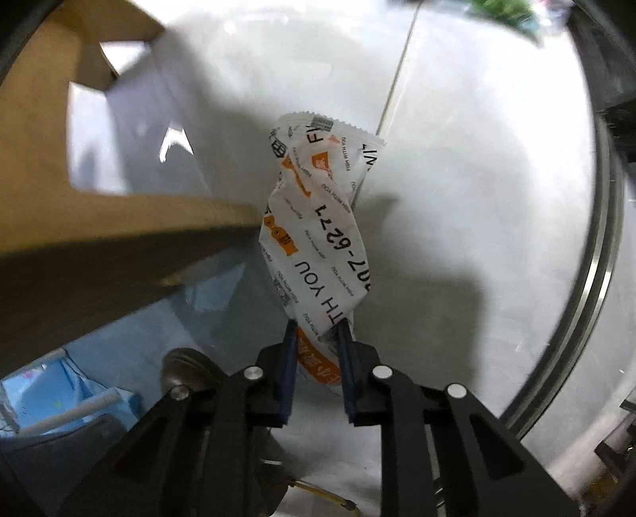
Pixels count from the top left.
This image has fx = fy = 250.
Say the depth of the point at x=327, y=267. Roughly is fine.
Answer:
107 mm
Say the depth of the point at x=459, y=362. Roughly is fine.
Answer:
172 mm
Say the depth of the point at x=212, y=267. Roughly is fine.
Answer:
202 mm
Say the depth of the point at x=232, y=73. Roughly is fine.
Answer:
155 mm
